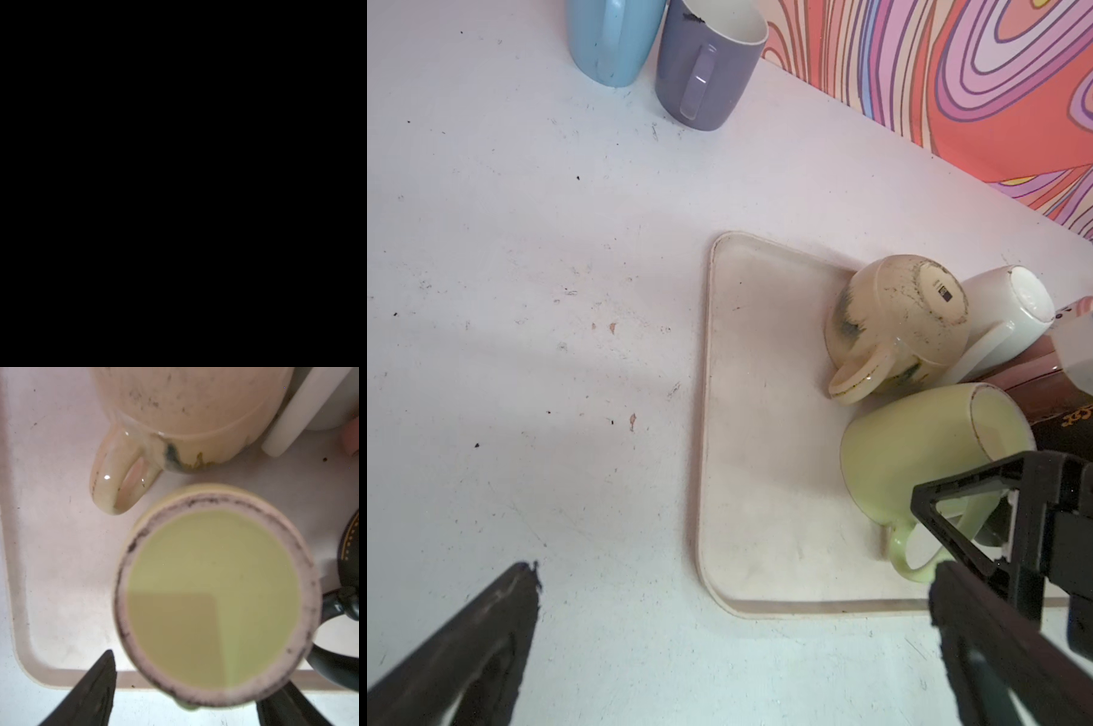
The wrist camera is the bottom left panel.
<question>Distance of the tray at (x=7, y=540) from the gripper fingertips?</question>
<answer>17 cm</answer>
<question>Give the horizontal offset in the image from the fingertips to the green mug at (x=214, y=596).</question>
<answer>1 cm right</answer>
